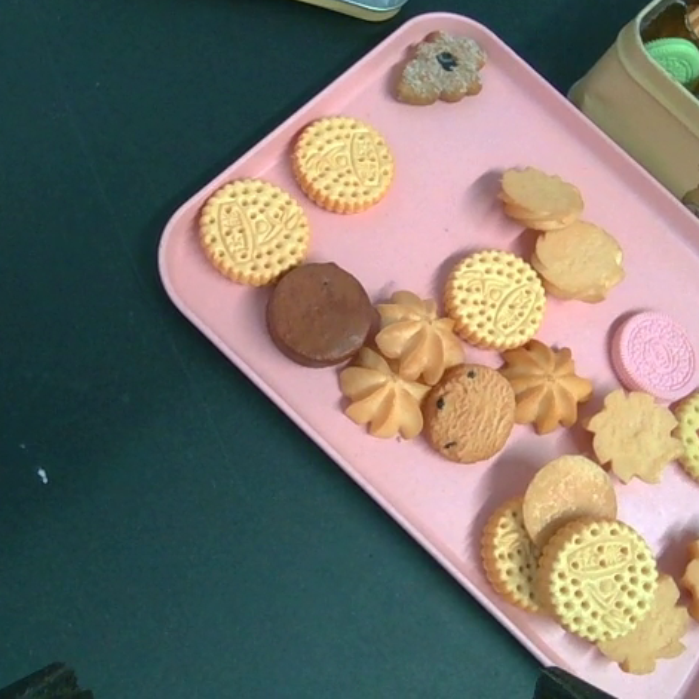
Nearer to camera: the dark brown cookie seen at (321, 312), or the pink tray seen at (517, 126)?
The dark brown cookie
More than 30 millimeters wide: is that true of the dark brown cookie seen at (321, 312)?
Yep
